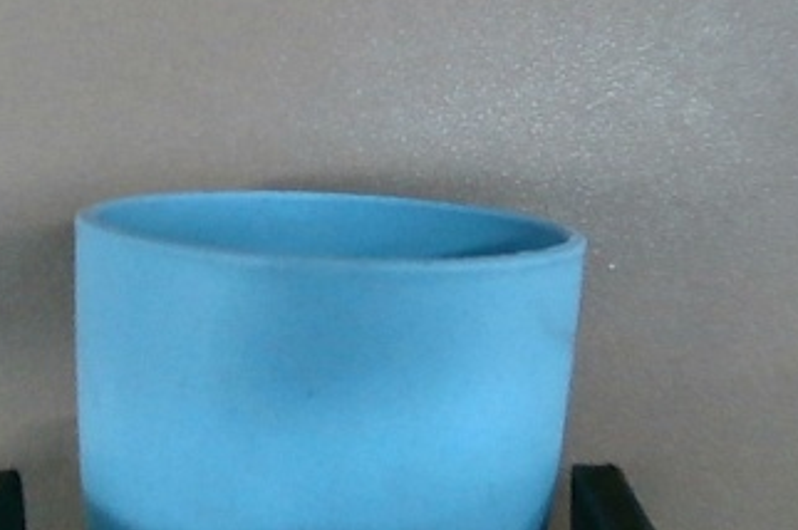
TCP vertical move in camera frame for the blue cup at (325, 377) ... up
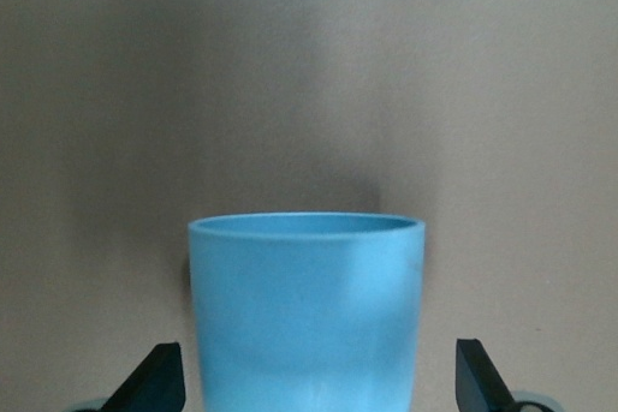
TCP vertical move in camera frame for the blue cup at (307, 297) ... up
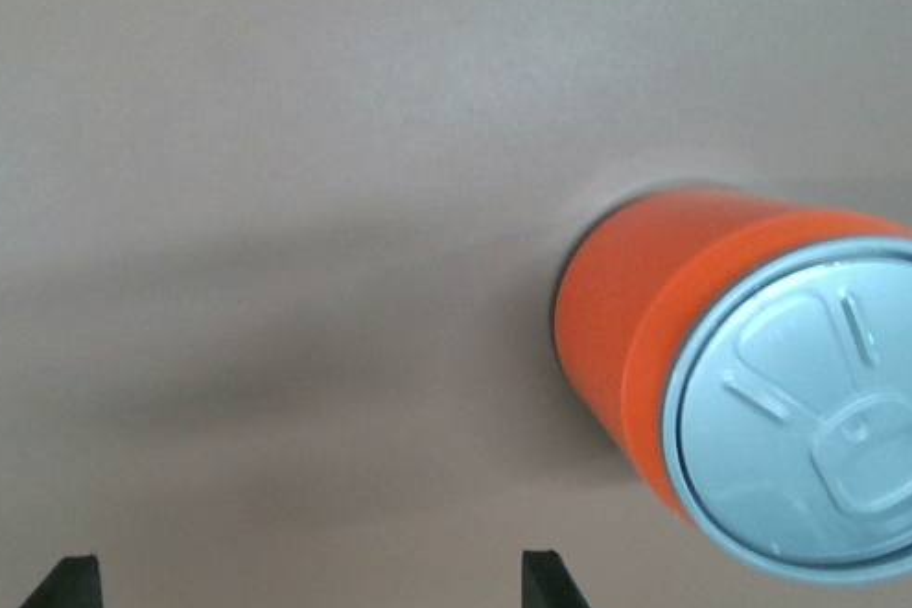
TCP vertical move in camera frame for the can ... up
